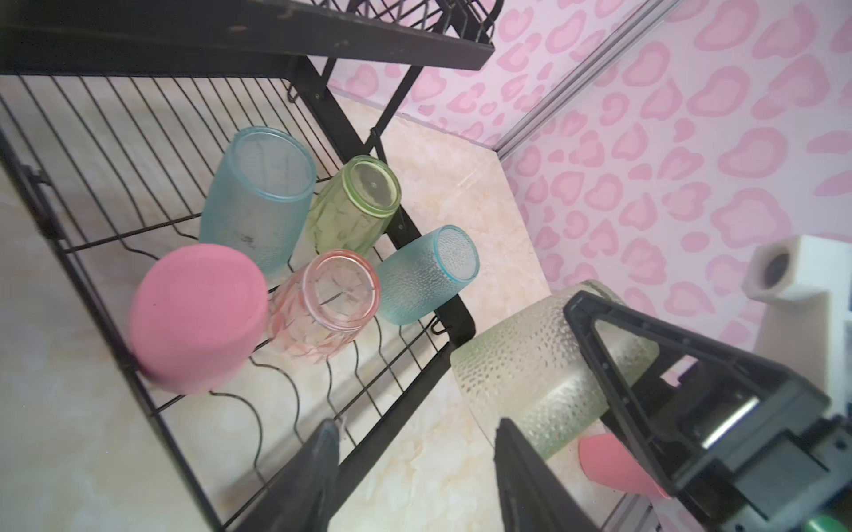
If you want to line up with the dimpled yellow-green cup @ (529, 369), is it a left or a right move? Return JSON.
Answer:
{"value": "right"}
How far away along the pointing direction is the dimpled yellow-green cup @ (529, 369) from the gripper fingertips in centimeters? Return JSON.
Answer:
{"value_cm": 5.6}
